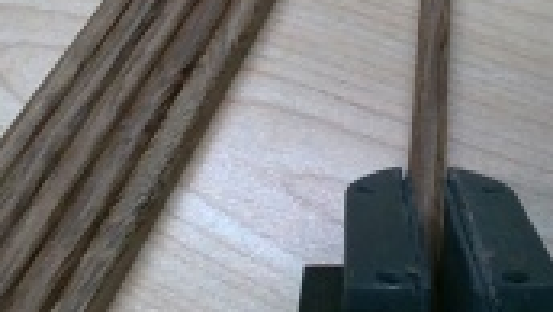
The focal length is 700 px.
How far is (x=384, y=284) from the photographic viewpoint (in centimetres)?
7.5

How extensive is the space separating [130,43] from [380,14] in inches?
1.88

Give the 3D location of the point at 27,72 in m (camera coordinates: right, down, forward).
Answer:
(-0.048, -0.016, 0.144)

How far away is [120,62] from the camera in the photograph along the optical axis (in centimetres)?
13.6

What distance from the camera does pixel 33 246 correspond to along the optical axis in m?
0.123

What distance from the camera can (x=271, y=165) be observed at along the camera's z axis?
12.5 centimetres

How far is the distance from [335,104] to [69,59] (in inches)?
2.05

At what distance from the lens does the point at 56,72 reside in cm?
13.9

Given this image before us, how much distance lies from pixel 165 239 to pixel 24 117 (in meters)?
0.037

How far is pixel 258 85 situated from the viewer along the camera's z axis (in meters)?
0.132

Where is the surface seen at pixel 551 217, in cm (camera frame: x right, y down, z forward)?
(4.6, 1.0, 11.1)

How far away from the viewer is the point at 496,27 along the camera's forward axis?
12.8 cm

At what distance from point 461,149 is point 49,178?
0.236ft

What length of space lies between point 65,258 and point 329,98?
5.3cm

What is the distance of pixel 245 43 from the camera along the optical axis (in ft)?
0.444

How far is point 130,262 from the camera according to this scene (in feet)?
0.401

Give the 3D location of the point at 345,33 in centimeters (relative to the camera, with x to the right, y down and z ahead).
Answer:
(1.4, -2.3, 13.3)
